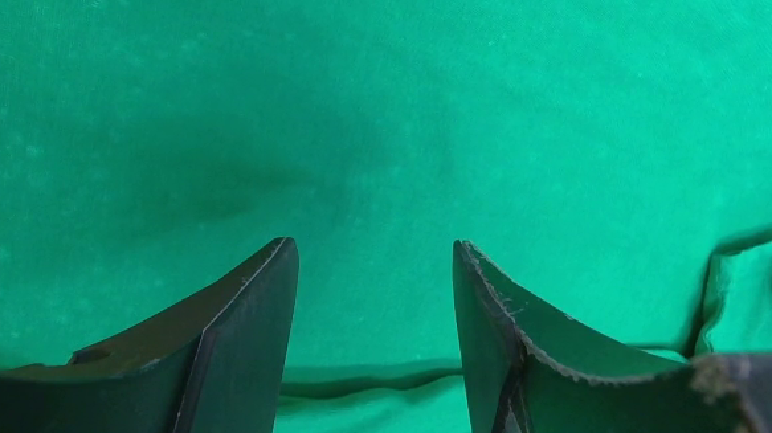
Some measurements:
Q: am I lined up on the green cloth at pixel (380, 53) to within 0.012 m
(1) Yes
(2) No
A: (2) No
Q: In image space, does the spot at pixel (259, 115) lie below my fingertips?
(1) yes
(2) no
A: (2) no
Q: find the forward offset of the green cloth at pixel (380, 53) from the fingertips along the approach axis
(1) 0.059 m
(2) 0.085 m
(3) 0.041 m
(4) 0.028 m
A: (1) 0.059 m
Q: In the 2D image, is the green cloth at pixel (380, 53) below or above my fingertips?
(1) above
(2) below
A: (1) above
